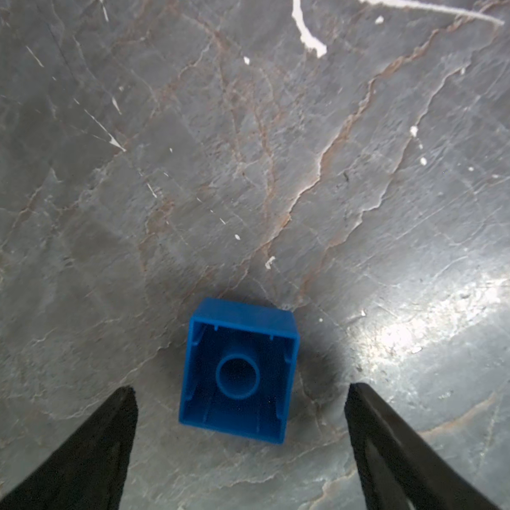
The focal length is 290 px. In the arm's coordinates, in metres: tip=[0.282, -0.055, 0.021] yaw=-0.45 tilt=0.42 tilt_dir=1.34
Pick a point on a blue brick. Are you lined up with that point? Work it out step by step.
Blue brick: at (239, 371)
Where the gripper would land: (242, 405)
Error right in the picture ≈ -0.001 m
Error up in the picture ≈ 0.013 m
Picture right, in the arm's axes = (cos(yaw), sin(yaw)) = (cos(-0.45), sin(-0.45)) = (0.900, -0.435)
Picture up, in the arm's axes = (-sin(yaw), cos(yaw)) = (0.435, 0.900)
Move = error right × picture right + error up × picture up = -0.001 × (0.900, -0.435) + 0.013 × (0.435, 0.900) = (0.005, 0.012) m
New position = tip + move = (0.282, -0.055) + (0.005, 0.012) = (0.287, -0.043) m
Distance to move = √(0.005² + 0.012²) = 0.013 m
Lined up (within 0.02 m)? 0.013 < 0.02, so yes
